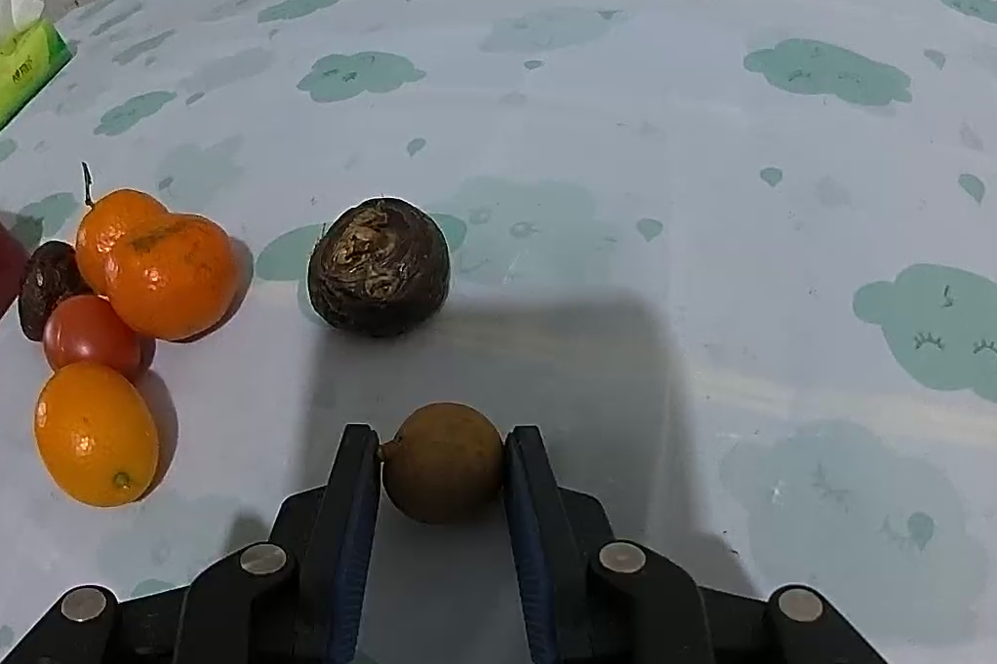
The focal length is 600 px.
If the red tomato at <84, 327> is the target, which direction of camera turn would worsen the aim, left or right? Right.
If a fog effect that thickens with distance were added to this image, which of the green tissue pack or the dark brown fruit at <382, 265> would stay more clearly visible? The dark brown fruit.
Pulled directly away from the camera, would the oval orange fruit at <95, 432> lead the way ahead of the green tissue pack? No.
Suppose a robot drags the green tissue pack a little to the left. Relative to the image, is that away from the centre or toward the centre? Away from the centre.
For a narrow frame that holds only half the photo, right or left, which half should go in so the green tissue pack is included? Left.
If the dark brown fruit at <382, 265> were nudged slightly to the left in the image, would the gap between it and the oval orange fruit at <95, 432> in the photo shrink? Yes.
